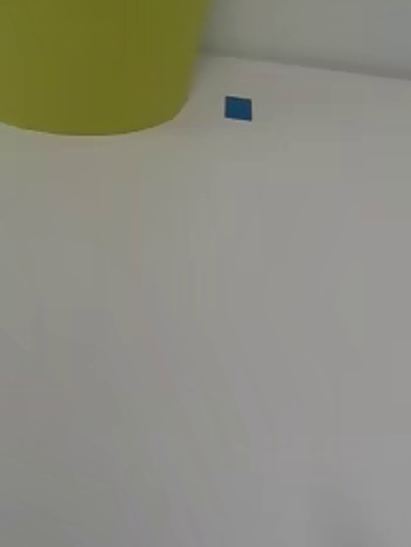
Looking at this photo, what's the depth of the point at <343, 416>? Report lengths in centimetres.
I'd estimate 30.0 cm.
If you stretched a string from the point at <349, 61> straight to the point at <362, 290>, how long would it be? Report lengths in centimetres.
I get 31.6 cm.
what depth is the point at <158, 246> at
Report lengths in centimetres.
Approximately 37.3 cm.
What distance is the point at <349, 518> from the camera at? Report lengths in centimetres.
Roughly 26.1 cm from the viewpoint.
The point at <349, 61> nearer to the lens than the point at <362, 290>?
Nope.
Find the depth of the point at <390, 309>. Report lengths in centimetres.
The depth is 35.8 cm.
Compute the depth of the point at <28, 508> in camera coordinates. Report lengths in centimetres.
24.7 cm or so.
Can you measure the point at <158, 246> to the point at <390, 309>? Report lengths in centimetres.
Roughly 11.2 cm in a straight line.
